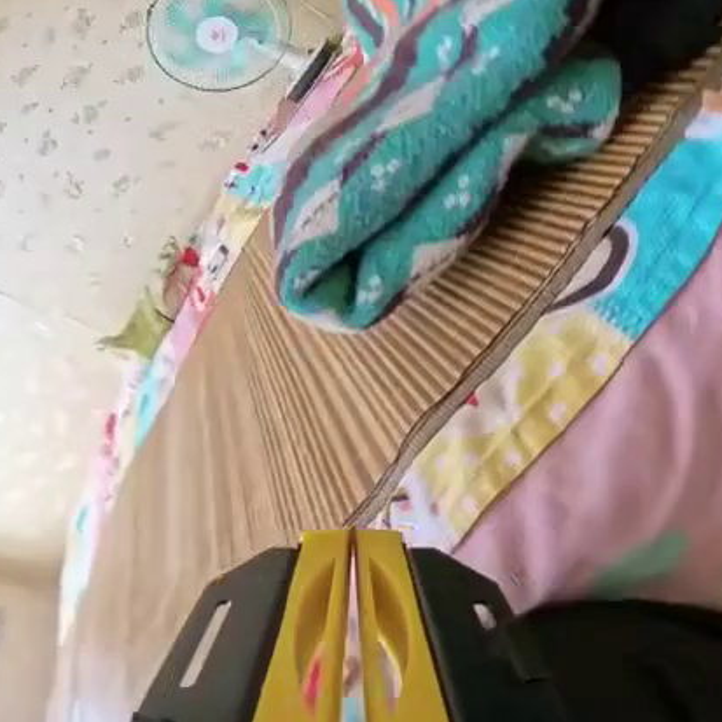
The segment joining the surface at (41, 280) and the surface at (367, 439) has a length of 2.0 m.
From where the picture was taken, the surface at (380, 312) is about 0.4 m away.
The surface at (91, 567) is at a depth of 1.3 m.
